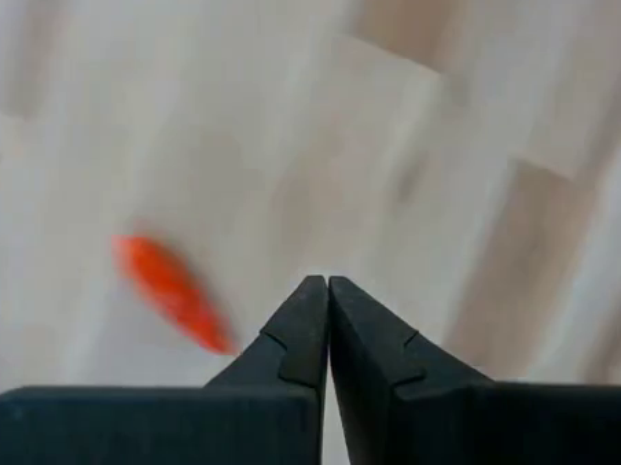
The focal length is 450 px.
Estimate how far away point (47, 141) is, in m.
0.15
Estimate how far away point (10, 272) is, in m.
0.16
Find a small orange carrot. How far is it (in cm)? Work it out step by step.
Location: (154, 268)
Edges: (159, 309), (192, 279)
Apparent size = sqrt((192 - 159)**2 + (309 - 279)**2) = 45 px
Physical size ~ 1.7 cm
Distance from the camera = focal length * physical size / apparent size = 450 * 1.7 / 45 = 17.0 cm
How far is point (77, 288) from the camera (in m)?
0.16
